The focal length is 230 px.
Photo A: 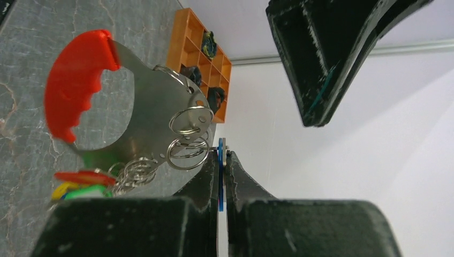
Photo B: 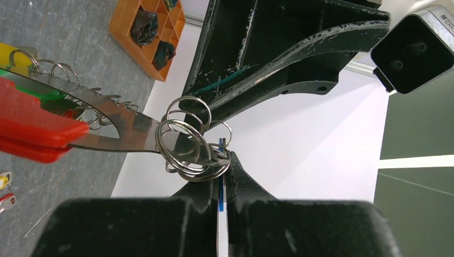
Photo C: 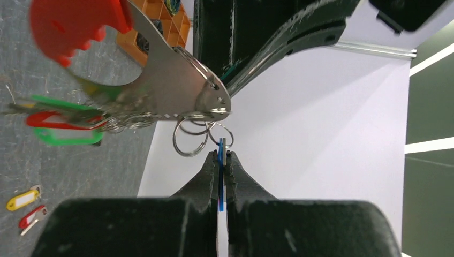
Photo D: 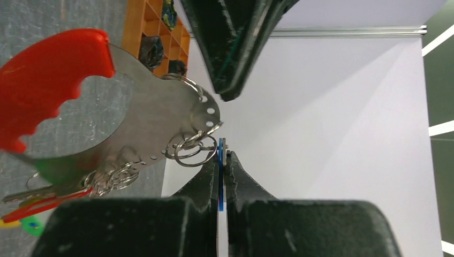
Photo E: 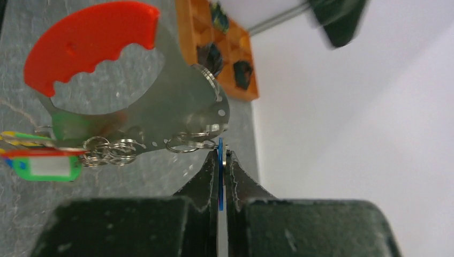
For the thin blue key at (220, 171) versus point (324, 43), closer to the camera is the thin blue key at (220, 171).
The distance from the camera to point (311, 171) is seven hundred fifty-two millimetres.
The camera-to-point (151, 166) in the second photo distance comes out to eight hundred fifty-four millimetres.
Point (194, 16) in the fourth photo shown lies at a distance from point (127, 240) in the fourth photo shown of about one hundred fifty-two millimetres.
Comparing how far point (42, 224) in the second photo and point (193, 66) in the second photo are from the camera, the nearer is point (193, 66) in the second photo.
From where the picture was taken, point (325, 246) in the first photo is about thirty millimetres away.
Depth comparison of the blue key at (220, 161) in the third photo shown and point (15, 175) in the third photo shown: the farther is point (15, 175) in the third photo shown.
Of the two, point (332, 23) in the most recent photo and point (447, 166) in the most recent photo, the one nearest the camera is point (332, 23) in the most recent photo.
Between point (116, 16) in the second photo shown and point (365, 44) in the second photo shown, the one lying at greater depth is point (116, 16) in the second photo shown.
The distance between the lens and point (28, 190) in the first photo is three hundred fifty-five millimetres.
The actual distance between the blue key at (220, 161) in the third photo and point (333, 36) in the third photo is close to one hundred twenty-three millimetres.
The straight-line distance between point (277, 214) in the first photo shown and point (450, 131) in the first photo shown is nine hundred forty-nine millimetres.
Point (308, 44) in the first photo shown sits one hundred fifty-eight millimetres from the camera.
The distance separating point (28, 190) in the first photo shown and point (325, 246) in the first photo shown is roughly four hundred sixty-one millimetres.
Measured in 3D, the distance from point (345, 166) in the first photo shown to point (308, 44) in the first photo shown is seven hundred twenty-seven millimetres.
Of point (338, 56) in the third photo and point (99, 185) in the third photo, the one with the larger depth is point (338, 56) in the third photo.
